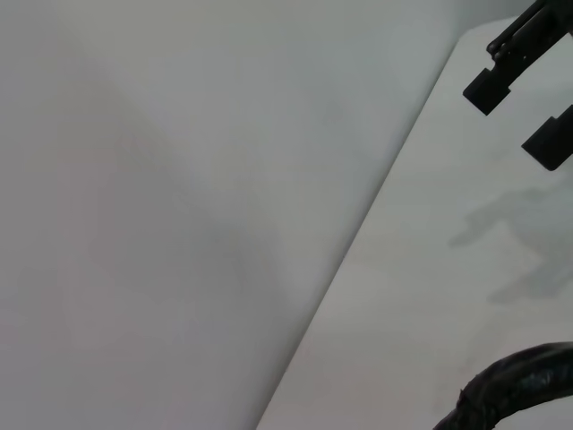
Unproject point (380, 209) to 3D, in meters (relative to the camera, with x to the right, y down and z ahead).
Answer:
(0.093, -0.008, 0.510)

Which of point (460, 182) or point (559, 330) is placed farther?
point (460, 182)

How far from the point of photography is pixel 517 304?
14.51 inches

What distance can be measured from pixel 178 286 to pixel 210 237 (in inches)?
1.57

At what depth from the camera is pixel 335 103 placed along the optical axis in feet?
1.548

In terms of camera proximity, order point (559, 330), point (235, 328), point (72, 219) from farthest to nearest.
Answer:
point (235, 328) → point (559, 330) → point (72, 219)

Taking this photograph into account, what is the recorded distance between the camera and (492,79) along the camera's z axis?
229 millimetres

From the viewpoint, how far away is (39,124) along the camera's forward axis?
0.909 feet

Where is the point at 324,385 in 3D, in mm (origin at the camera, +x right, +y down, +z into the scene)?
(33, 124, 405)

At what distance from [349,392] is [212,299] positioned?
11.8 cm

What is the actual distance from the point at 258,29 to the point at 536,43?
0.726ft

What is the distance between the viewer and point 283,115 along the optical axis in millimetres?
419

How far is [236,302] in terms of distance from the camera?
15.47 inches

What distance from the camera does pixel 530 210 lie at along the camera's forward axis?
16.44 inches

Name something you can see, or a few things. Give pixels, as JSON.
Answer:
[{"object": "handle", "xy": [519, 386]}]

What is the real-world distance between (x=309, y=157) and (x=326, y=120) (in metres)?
0.039

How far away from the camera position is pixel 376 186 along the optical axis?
1.752ft

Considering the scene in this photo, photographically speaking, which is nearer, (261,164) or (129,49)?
(129,49)
